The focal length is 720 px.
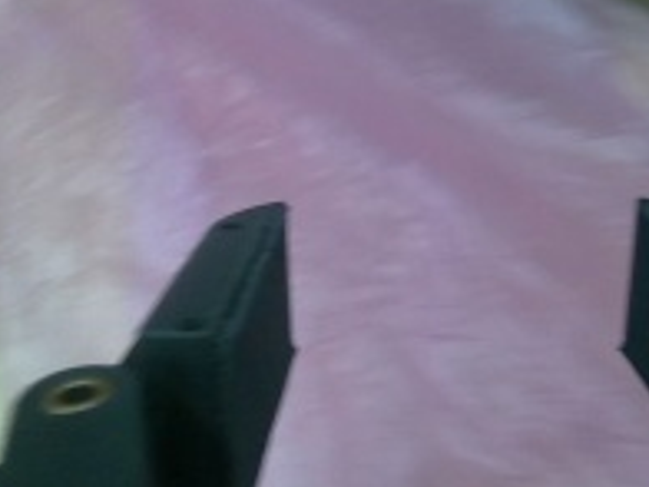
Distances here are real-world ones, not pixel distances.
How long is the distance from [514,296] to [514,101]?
0.07 m

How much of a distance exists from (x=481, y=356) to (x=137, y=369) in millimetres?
111

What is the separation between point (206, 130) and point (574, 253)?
10.9 centimetres

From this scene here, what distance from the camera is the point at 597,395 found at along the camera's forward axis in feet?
0.52

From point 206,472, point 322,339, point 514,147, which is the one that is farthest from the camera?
point 514,147

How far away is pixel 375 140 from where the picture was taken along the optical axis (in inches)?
8.10

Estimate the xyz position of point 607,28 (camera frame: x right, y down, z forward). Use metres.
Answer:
(0.092, -0.070, 0.221)

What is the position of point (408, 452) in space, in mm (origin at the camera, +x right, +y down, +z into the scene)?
(19, 45, 157)

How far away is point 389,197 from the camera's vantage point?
0.639 feet

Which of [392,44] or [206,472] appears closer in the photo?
[206,472]

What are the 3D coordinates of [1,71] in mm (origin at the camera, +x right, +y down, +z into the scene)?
(-101, -55, 235)

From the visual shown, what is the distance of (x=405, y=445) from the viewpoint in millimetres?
157

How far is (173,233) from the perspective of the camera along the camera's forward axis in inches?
7.63

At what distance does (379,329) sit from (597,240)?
6.3cm

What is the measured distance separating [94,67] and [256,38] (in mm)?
51

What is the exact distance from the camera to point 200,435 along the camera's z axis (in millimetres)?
70

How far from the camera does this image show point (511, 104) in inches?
8.25

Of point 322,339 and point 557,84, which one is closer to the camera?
point 322,339

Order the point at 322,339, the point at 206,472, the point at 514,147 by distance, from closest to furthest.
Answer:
the point at 206,472
the point at 322,339
the point at 514,147

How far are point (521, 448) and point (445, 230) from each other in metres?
0.06

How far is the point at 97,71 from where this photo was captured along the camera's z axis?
0.23 m

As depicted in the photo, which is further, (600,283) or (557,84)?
(557,84)

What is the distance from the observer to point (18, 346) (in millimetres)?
182
